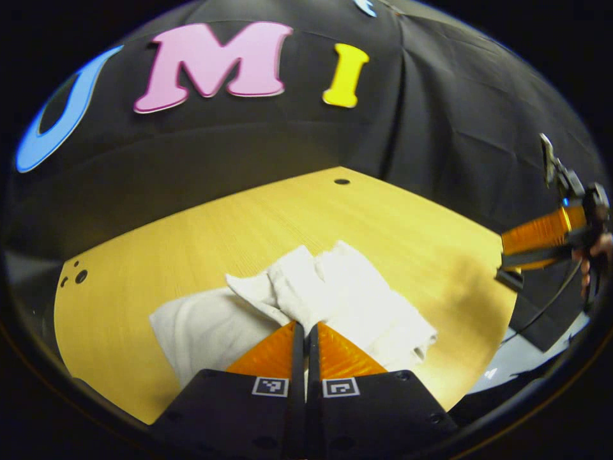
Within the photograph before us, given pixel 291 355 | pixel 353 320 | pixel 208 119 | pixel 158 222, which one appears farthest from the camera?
pixel 158 222

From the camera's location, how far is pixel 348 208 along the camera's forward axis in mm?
508

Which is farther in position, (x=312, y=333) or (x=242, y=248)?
(x=242, y=248)

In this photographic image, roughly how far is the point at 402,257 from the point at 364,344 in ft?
0.787

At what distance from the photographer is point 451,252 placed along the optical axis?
356 millimetres

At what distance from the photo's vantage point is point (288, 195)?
566 millimetres

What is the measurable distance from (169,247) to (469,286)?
614 mm

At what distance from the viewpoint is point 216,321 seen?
181 mm

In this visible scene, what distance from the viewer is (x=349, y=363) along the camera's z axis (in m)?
0.082

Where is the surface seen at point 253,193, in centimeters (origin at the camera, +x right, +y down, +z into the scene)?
(-15.4, -12.0, 57.7)

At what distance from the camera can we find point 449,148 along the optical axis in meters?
0.665

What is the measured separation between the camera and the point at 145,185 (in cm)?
36.7

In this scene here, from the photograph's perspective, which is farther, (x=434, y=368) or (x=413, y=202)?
(x=413, y=202)

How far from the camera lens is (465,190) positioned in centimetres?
70.4

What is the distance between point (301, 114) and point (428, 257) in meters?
0.515

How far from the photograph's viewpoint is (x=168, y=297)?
0.267 metres

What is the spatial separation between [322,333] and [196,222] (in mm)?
456

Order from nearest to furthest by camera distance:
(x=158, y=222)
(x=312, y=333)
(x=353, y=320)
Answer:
(x=312, y=333), (x=353, y=320), (x=158, y=222)

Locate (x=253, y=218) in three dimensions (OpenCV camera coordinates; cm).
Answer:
(-12.3, -3.0, 46.5)

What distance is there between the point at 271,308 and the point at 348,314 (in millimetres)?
71

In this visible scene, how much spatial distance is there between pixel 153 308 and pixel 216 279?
13.1 centimetres

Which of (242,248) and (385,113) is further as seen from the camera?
(385,113)

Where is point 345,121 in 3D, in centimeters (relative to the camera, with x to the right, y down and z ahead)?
(13.2, -42.4, 60.1)
